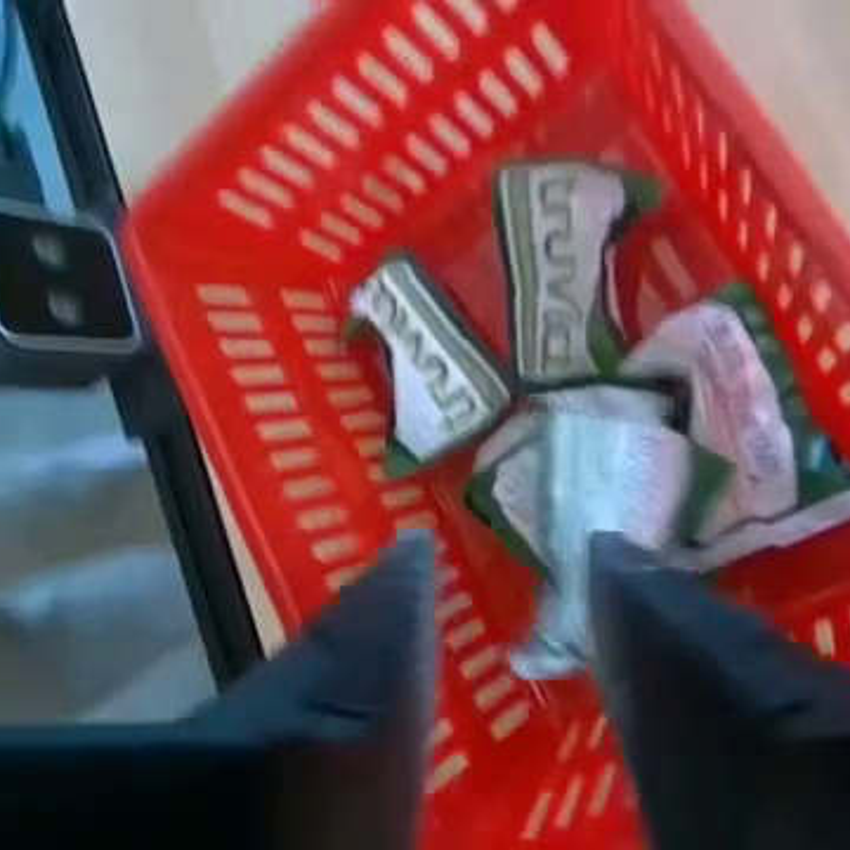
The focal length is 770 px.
From the TCP, which is closer: the packet at x=452, y=397 or the red basket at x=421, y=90? -> the packet
